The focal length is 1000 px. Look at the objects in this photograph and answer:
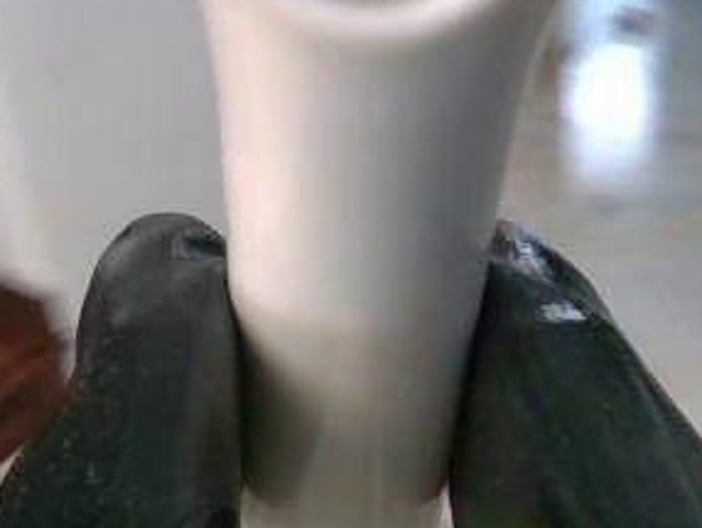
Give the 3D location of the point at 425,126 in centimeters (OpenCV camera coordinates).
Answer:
(0.5, -0.9, 6.4)

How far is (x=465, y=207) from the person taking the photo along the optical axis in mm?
71

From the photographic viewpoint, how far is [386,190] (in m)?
0.07

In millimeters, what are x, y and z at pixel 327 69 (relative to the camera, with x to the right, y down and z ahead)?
(-1, -12, 62)

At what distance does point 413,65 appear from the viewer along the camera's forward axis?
0.06 m

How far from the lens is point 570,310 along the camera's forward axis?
78mm

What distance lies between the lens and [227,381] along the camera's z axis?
0.07 metres

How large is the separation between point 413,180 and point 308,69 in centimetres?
1.1

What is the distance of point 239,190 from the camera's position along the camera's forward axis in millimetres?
73

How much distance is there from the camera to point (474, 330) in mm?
82

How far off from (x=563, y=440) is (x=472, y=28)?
0.03 metres

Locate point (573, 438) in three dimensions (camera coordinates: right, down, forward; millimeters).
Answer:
(14, 11, 68)

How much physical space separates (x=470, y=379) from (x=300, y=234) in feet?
0.07

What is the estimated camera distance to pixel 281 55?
0.06 meters

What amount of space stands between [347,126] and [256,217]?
0.039 ft

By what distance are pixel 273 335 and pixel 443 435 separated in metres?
0.02

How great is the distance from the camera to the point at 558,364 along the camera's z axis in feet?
0.24
